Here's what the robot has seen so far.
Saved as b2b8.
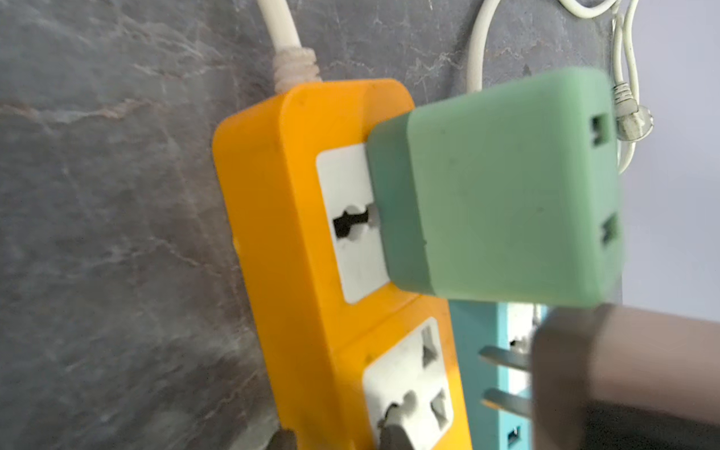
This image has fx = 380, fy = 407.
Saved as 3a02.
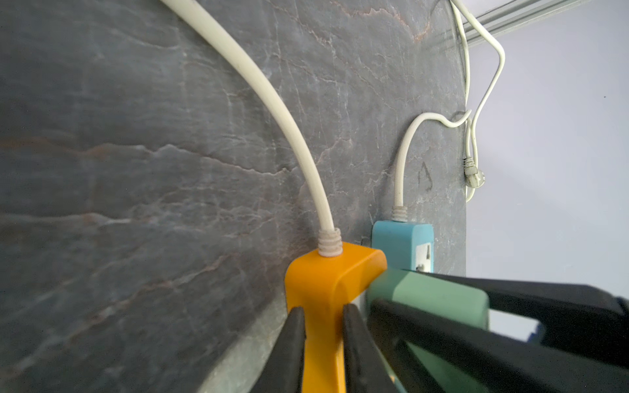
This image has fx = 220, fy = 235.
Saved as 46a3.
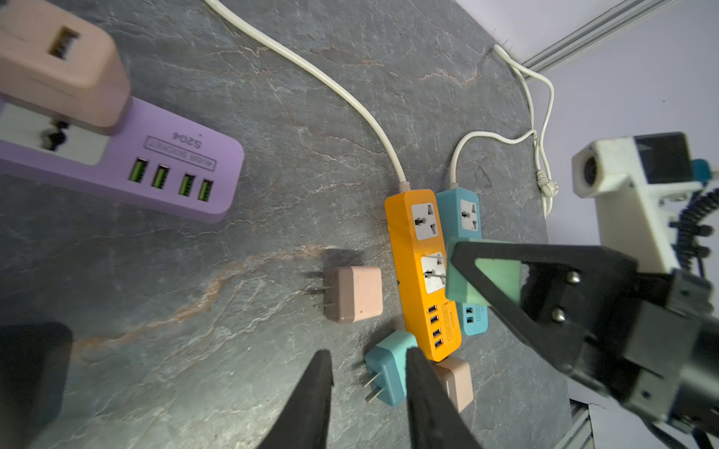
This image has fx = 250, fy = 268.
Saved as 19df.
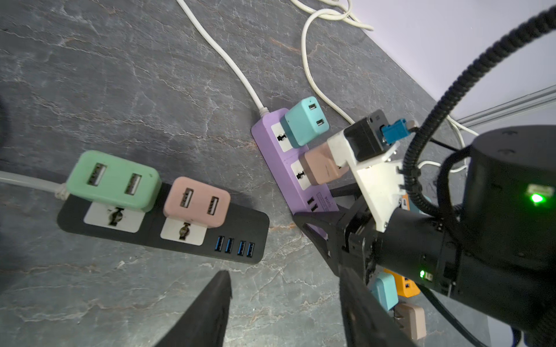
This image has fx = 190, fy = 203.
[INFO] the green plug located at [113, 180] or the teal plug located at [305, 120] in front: the green plug
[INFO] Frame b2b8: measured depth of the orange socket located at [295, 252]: 0.084m
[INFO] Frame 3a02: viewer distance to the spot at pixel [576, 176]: 0.383m
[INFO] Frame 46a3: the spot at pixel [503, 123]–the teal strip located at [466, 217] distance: 0.279m
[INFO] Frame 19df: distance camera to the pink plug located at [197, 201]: 0.136m
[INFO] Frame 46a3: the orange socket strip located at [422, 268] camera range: 0.248m
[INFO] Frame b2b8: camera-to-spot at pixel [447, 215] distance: 0.083m
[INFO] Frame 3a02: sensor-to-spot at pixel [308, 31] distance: 0.125m
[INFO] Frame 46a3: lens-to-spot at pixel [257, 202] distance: 0.196m
